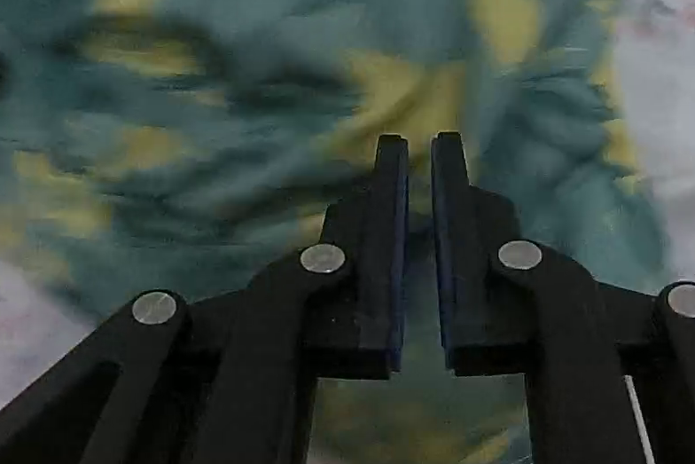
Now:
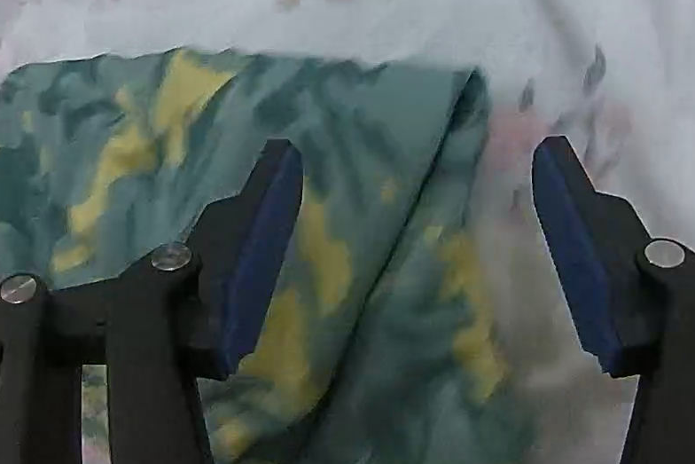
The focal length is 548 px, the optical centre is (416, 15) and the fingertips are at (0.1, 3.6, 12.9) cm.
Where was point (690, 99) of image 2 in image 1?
out of view
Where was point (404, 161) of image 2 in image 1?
out of view
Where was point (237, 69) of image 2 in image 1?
out of view
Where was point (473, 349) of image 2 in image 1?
[621, 143]
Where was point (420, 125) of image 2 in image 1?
out of view
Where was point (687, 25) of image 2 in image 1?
out of view
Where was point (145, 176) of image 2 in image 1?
out of view
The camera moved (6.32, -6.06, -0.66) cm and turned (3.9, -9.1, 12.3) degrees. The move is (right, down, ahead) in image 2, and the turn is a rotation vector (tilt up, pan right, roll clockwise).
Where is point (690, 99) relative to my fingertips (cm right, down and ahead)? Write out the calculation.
In image 1: out of view, so can't triangulate
Depth by eye ≈ 12.7 cm
Right of the camera ≈ 7.0 cm
Down from the camera ≈ 2.2 cm
Offset = (right, down, depth) - fingertips = (7.0, 2.2, 12.7) - (0.1, 3.6, 12.9) = (6.9, -1.4, -0.2) cm
Would closing now pinch that exact spot? no
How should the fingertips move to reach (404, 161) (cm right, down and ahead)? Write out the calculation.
In image 1: out of view, so can't triangulate
Depth by eye ≈ 14.3 cm
Right of the camera = (x - centre x) · depth / focal length = (404 - 416) · 14.3 / 548 = -0.3 cm
Down from the camera = (y - centre y) · depth / focal length = (161 - 15) · 14.3 / 548 = 3.8 cm
Offset = (right, down, depth) - fingertips = (-0.3, 3.8, 14.3) - (0.1, 3.6, 12.9) = (-0.4, 0.2, 1.4) cm
Would closing now pinch that exact spot? maybe
